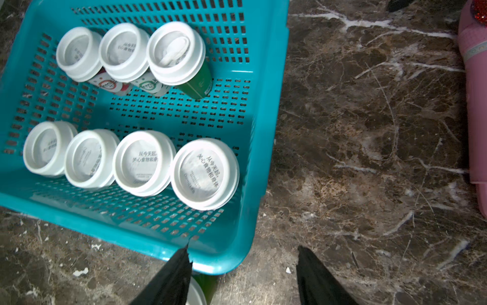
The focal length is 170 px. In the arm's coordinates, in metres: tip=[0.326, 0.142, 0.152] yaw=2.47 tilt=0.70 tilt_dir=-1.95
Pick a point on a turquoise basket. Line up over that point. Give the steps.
Turquoise basket: at (153, 226)
Where the gripper would land: (253, 238)
Gap right in the image ≈ -0.099 m
Gap up in the image ≈ 0.002 m
Image right, in the arm's axes = (cos(yaw), sin(yaw)) = (cos(2.47), sin(2.47)) = (-0.783, 0.622)
Image up, in the arm's axes = (-sin(yaw), cos(yaw)) = (-0.622, -0.783)
Move = gap right × image right + gap up × image up = -0.099 × (-0.783, 0.622) + 0.002 × (-0.622, -0.783) = (0.076, -0.063) m
New position = tip + move = (0.326, 0.142) + (0.076, -0.063) = (0.402, 0.079) m
Distance to move = √(0.076² + (-0.063)²) = 0.099 m
Lined up before moving (within 0.02 m)? 0.099 ≥ 0.02, so no
